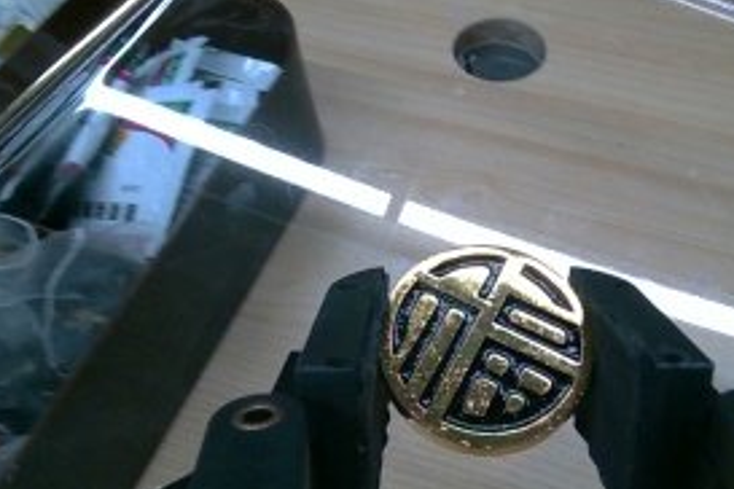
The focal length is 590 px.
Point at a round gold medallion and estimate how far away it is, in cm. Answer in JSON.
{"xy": [482, 345], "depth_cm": 8.8}
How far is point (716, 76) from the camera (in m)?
0.297
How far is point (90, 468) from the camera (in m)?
0.181
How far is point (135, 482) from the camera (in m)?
0.206
